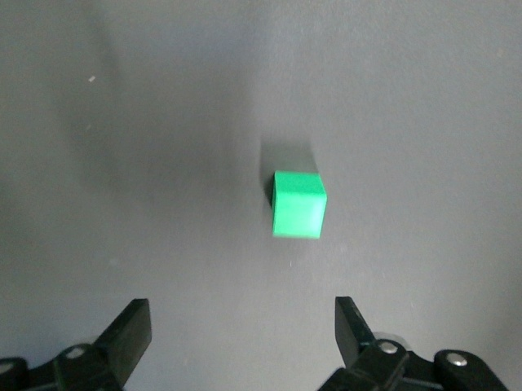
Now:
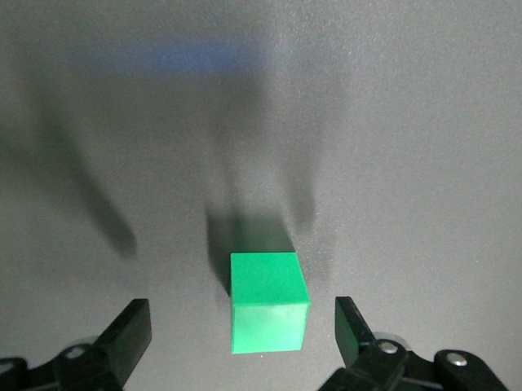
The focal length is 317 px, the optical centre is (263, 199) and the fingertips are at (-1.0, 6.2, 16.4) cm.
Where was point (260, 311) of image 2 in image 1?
[293, 198]
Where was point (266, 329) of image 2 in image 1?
[297, 215]
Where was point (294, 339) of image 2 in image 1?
[316, 226]
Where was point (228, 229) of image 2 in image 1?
[273, 153]
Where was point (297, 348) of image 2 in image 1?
[317, 235]
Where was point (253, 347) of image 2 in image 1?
[287, 230]
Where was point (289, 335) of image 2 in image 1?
[312, 222]
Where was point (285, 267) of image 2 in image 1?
[311, 179]
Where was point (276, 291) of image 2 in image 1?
[305, 188]
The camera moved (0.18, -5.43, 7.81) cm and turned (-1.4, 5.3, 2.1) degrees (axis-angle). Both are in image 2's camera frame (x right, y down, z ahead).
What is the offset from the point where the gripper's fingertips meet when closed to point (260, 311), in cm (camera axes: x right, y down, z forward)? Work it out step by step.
Same point in image 1: (293, 198)
Lens distortion: small
Without the rotation = (293, 198) rotated by (1.4, -5.3, -2.1) degrees = (263, 190)
Parallax in y = 190 - 311 = -121 px
Pixels from centre = 190 - 199 = -9 px
Depth = (focal length × move down - pixels from centre × move ahead) / parallax = (317 × (-5.43) - (-9) × 7.81) / (-121) = (-1721.31 - (-70.29)) / (-121) = -1651.02 / (-121) = 13.6 cm
Right of the camera = (x - centre x) × depth / focal length = (260 - 263) × 13.6 / 317 = -0.1 cm
Down from the camera = (y - centre y) × depth / focal length = (311 - 199) × 13.6 / 317 = 4.8 cm
From the fingertips = (right, down, depth) - fingertips = (-0.1, 4.8, 13.6) - (-1.0, 6.2, 16.4) = (0.9, -1.4, -2.8) cm
Is that point where the fingertips would close? maybe
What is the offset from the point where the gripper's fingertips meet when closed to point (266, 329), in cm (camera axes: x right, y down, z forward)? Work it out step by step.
Same point in image 1: (297, 215)
Lens distortion: small
Without the rotation = (297, 215) rotated by (1.4, -5.3, -2.1) degrees = (268, 206)
Parallax in y = 206 - 329 = -123 px
Pixels from centre = 206 - 199 = 7 px
Depth = (focal length × move down - pixels from centre × move ahead) / parallax = (317 × (-5.43) - 7 × 7.81) / (-123) = (-1721.31 - 54.67) / (-123) = -1775.98 / (-123) = 14.4 cm
Right of the camera = (x - centre x) × depth / focal length = (266 - 263) × 14.4 / 317 = 0.1 cm
Down from the camera = (y - centre y) × depth / focal length = (329 - 199) × 14.4 / 317 = 5.9 cm
From the fingertips = (right, down, depth) - fingertips = (0.1, 5.9, 14.4) - (-1.0, 6.2, 16.4) = (1.1, -0.3, -2.0) cm
Is that point where the fingertips would close? yes
